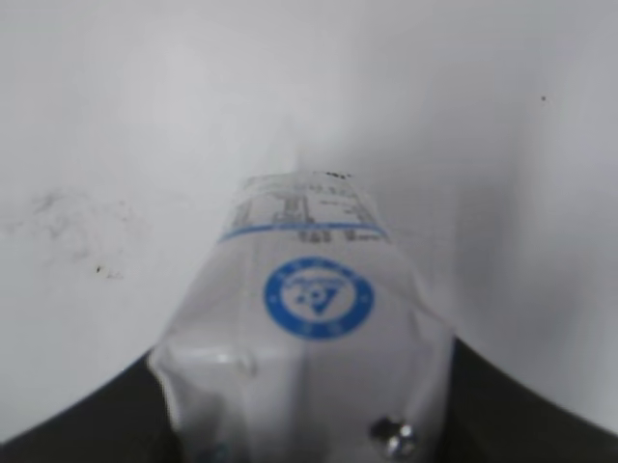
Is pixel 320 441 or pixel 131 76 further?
pixel 131 76

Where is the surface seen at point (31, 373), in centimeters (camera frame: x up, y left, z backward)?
(-8.2, 14.3, -24.4)

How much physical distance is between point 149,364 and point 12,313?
0.649ft

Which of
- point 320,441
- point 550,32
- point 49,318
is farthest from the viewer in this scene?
point 49,318

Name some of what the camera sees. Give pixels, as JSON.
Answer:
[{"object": "milk", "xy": [309, 319]}]

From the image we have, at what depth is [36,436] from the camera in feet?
0.20

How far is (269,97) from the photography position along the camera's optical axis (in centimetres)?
20.5

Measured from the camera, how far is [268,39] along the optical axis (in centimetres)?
19.9

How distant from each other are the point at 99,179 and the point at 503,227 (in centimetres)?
18.6

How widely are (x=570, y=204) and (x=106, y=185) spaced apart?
210 mm

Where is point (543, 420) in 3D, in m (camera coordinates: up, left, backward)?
(-0.027, -0.030, -0.062)

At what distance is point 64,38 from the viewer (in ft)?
0.66

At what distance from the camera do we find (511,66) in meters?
0.20

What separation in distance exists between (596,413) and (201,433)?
0.803ft

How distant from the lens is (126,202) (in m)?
0.22

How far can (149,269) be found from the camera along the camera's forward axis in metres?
0.23

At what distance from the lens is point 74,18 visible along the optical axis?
0.20 meters

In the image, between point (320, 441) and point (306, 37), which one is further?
point (306, 37)
